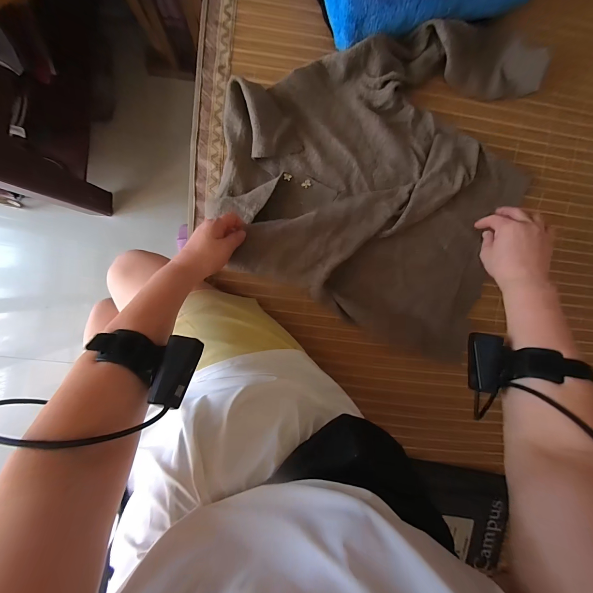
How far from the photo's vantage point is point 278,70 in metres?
0.478

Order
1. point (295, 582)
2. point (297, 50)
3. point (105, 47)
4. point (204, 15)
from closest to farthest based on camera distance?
point (295, 582)
point (204, 15)
point (297, 50)
point (105, 47)

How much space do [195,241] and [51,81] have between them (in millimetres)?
825

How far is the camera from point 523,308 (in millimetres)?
347

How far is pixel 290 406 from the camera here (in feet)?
1.105

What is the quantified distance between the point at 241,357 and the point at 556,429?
1.156 feet

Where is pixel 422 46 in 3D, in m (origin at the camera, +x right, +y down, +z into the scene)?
(0.197, -0.391, 0.436)

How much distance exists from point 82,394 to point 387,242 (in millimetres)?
450

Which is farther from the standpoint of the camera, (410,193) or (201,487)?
(410,193)

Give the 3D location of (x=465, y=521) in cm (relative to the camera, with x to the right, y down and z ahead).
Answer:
(31.6, 42.0, 51.9)

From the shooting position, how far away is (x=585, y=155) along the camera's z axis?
0.523 metres

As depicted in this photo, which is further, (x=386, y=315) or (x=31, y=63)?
(x=31, y=63)

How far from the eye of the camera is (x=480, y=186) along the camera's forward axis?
48.2cm

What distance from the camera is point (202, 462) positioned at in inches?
11.17

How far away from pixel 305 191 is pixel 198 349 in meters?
0.313

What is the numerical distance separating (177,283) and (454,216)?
1.522ft

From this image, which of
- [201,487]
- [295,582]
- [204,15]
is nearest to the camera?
[295,582]

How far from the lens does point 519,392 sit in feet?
1.016

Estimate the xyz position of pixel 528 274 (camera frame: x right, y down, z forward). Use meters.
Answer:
(0.300, -0.028, 0.359)

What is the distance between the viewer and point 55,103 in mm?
772

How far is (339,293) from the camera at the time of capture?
46.8 cm

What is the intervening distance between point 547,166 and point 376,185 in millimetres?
327

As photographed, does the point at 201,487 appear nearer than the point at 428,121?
Yes
